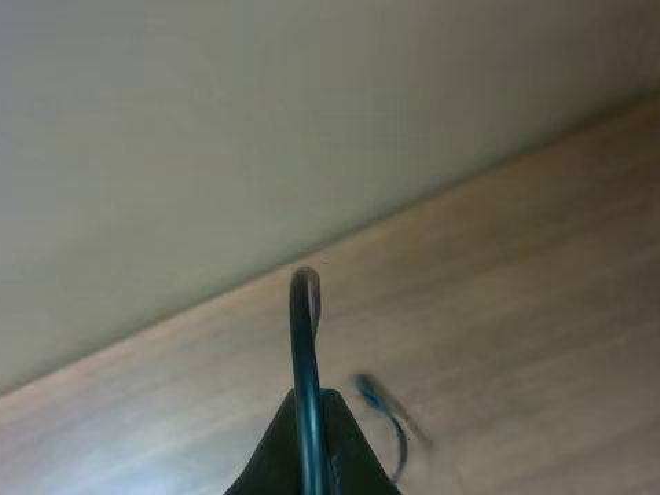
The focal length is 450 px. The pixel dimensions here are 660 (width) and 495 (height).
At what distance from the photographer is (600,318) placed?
1.572ft

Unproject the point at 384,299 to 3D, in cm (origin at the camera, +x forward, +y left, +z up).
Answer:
(55.9, -6.7, -6.4)

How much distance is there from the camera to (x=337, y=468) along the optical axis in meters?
0.062

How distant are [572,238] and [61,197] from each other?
0.563 meters

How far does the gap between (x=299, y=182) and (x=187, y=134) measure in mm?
144

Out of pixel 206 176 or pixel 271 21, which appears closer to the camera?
pixel 271 21

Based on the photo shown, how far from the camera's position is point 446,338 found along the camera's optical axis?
511 millimetres

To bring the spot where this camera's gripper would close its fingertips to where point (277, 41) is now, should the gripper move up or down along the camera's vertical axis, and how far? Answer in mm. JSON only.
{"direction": "up", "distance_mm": 214}

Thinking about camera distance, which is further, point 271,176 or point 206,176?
point 271,176

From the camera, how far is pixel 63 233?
46.1 centimetres

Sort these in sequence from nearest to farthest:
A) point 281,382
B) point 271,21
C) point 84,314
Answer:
point 271,21, point 281,382, point 84,314

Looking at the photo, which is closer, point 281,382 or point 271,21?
point 271,21

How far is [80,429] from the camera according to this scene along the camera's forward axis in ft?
1.887

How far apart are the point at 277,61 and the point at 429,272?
1.013ft

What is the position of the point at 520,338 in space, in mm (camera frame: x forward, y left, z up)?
(490, -207, -99)

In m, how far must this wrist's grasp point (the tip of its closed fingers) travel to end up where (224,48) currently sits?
0.356

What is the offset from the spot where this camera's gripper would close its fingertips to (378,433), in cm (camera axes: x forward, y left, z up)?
(38.2, -5.5, -16.4)

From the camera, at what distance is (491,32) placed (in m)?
0.448

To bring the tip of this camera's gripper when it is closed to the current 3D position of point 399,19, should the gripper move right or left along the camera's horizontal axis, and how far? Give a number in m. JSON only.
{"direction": "right", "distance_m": 0.066}

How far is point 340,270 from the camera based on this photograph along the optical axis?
598 millimetres

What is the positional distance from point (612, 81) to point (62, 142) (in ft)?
2.051

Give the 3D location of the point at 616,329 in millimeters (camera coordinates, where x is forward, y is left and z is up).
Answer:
(469, -297, -85)

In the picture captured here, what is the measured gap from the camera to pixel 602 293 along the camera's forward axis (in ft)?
1.614

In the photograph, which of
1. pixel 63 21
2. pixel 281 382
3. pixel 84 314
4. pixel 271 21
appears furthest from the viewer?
pixel 84 314

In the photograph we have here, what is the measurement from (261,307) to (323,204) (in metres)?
0.162

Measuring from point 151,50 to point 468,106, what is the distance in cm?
34.5

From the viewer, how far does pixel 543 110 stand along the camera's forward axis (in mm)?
565
